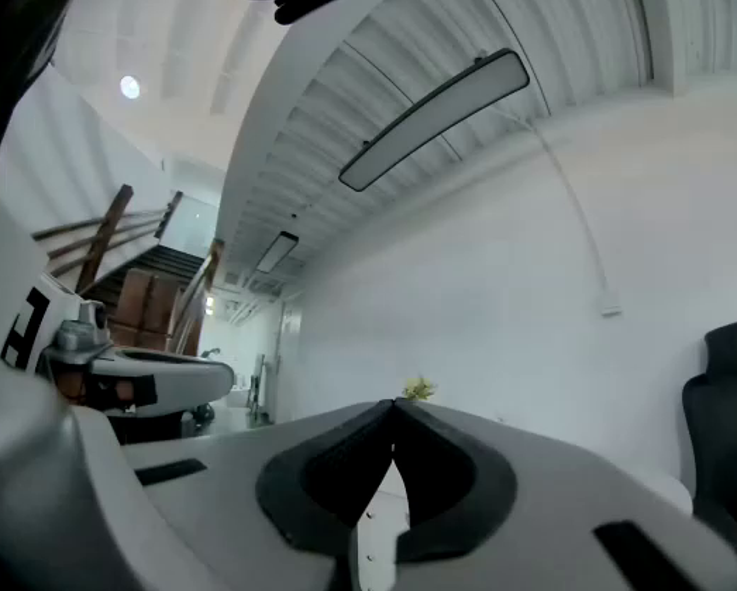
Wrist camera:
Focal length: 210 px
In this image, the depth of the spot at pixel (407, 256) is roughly 152.2 centimetres.
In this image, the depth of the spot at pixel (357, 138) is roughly 129.7 centimetres.
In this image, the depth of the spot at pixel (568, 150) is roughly 70.9 centimetres.
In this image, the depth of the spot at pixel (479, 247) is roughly 107.3 centimetres.
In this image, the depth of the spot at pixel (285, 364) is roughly 294.5 centimetres.
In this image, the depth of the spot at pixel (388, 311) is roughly 153.9 centimetres.
